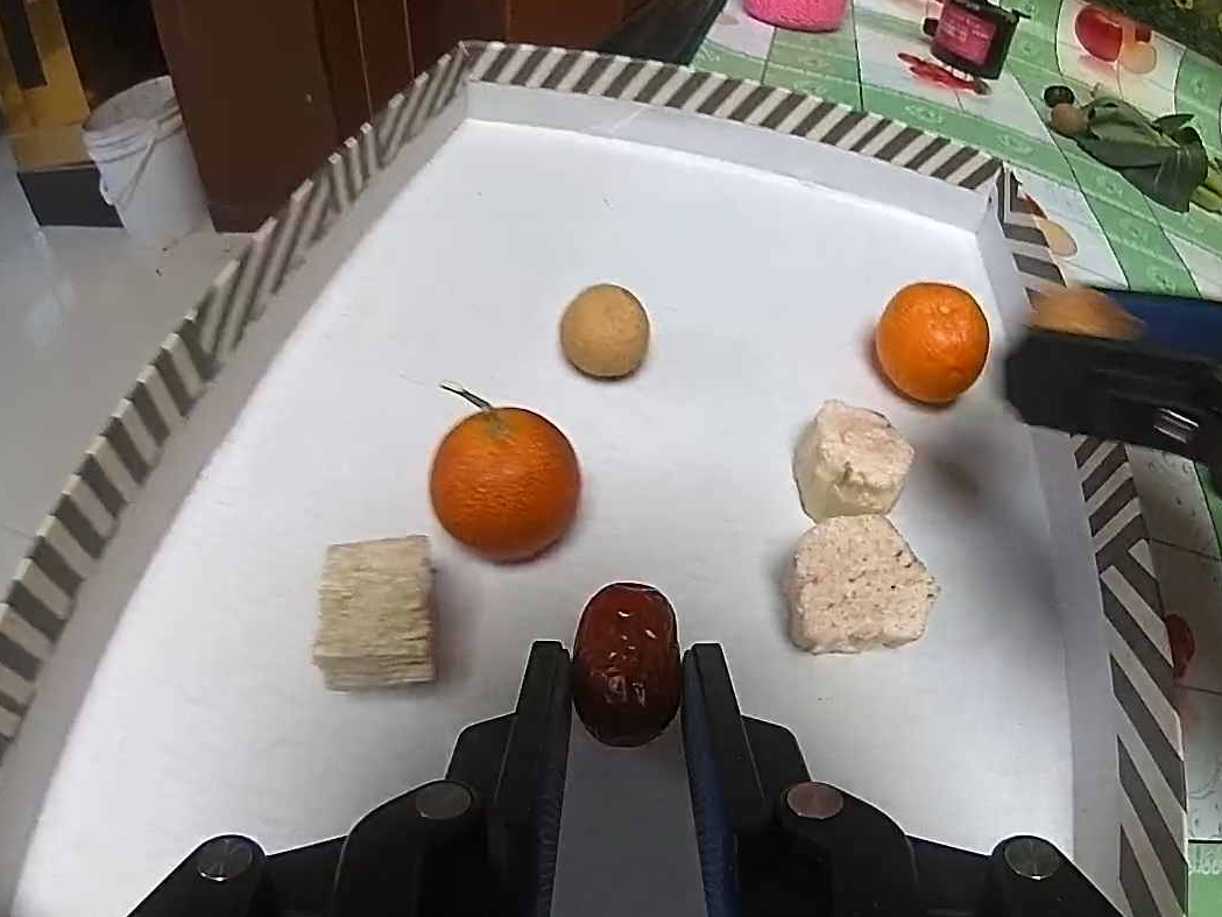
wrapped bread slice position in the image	No wrapped bread slice in this image
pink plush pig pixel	Can't see any pink plush pig
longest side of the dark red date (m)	0.029
